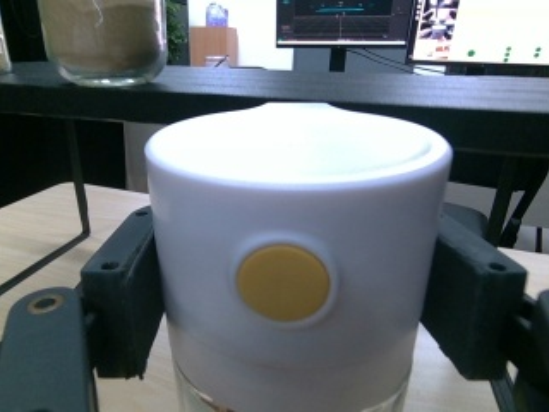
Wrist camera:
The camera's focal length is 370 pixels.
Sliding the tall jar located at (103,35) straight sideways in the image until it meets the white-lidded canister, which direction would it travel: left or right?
Right.
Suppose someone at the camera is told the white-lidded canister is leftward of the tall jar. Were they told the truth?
No.
